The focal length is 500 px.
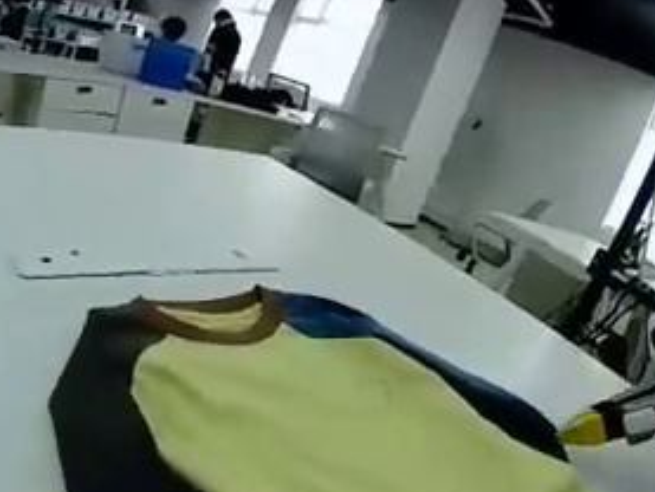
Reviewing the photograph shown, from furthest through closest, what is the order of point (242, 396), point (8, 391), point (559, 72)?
point (559, 72) > point (242, 396) > point (8, 391)

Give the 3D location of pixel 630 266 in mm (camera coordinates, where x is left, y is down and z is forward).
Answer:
(-629, 20, 907)

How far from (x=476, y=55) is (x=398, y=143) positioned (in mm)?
1256

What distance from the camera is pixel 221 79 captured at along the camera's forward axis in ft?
8.458

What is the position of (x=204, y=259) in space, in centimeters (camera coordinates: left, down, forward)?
(13.2, 1.2, 52.8)

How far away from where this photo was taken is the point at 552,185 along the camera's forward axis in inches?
182.39

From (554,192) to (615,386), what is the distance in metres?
4.437

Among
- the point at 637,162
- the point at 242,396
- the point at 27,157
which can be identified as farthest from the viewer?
the point at 637,162

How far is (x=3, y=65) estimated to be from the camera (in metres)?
1.847

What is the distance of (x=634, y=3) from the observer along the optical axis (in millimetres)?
3284

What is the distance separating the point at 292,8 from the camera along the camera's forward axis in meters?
6.154

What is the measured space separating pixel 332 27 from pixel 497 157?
8.395 ft

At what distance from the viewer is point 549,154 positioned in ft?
15.292

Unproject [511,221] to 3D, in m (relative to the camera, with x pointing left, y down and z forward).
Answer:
(-0.916, -0.144, 2.382)

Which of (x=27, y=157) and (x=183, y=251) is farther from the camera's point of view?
(x=27, y=157)

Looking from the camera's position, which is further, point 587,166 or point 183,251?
point 587,166

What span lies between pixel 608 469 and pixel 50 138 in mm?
957

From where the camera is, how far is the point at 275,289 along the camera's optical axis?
0.520m

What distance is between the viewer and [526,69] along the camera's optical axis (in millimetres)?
4835

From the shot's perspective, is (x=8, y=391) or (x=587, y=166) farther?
(x=587, y=166)

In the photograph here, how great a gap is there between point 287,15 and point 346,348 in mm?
6597

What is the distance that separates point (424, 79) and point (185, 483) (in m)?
4.425

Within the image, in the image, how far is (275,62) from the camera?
20.414ft
